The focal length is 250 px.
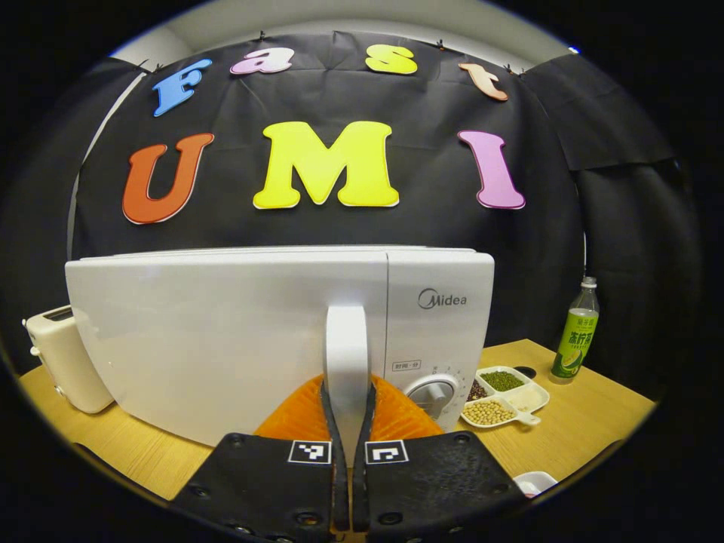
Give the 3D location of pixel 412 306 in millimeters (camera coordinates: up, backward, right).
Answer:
(-23, -135, 29)

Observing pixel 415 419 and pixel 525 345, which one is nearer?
pixel 415 419

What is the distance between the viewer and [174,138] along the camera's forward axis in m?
0.438

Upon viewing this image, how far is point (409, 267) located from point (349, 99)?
27.25 inches

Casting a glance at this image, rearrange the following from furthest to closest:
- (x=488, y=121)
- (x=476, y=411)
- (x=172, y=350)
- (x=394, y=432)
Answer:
(x=488, y=121), (x=476, y=411), (x=172, y=350), (x=394, y=432)

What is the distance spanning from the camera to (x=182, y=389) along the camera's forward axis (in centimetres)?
12.3

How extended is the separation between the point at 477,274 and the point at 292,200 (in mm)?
488

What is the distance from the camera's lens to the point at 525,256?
1.838 feet

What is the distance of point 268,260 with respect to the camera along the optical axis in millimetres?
124

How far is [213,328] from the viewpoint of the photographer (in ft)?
0.403

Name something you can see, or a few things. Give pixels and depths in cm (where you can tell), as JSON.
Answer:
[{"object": "wooden table", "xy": [590, 422]}, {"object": "control panel", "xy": [435, 354], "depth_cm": 14.1}, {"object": "toaster", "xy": [62, 358]}, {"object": "microwave oven", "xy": [265, 332], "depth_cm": 12.7}]

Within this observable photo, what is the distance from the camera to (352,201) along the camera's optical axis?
53.7 cm

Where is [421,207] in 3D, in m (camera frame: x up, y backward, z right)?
(0.175, -0.547, 0.142)

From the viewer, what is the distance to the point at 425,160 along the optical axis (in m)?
0.547

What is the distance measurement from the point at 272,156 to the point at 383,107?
35.5 cm

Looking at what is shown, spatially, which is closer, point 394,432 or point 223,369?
point 394,432

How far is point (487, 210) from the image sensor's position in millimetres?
551

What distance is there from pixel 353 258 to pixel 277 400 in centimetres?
11.8
